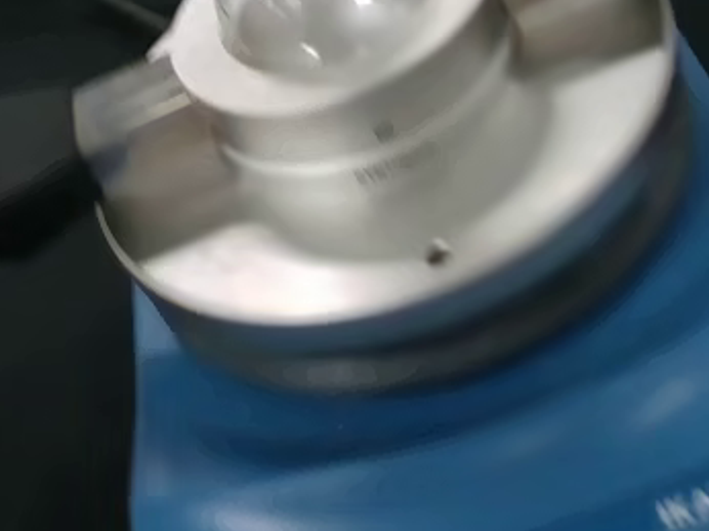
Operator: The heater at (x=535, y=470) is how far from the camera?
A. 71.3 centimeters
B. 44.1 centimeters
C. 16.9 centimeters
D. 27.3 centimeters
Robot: D
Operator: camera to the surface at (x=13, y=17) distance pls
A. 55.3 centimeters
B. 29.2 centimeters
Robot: A
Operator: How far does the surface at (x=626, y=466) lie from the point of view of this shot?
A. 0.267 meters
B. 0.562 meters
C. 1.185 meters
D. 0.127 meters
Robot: A
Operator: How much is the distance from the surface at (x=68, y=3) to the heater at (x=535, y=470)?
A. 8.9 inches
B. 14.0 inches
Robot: B
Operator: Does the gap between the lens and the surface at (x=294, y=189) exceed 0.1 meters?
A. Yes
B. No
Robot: A
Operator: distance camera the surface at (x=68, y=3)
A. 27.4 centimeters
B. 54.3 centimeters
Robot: B
